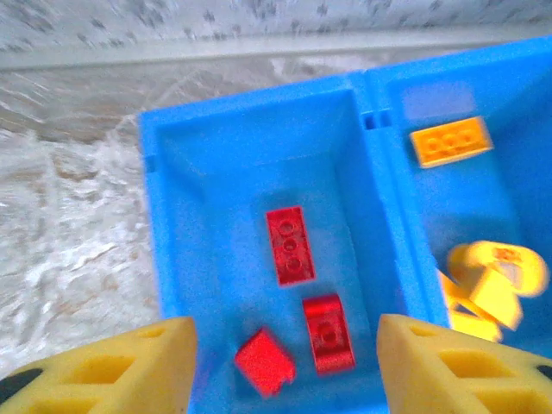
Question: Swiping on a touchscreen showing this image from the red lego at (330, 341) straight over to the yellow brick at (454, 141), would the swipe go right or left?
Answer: Right

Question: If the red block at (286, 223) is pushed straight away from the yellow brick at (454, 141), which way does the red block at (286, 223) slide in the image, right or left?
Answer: Left

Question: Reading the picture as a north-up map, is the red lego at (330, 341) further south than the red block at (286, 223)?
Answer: Yes

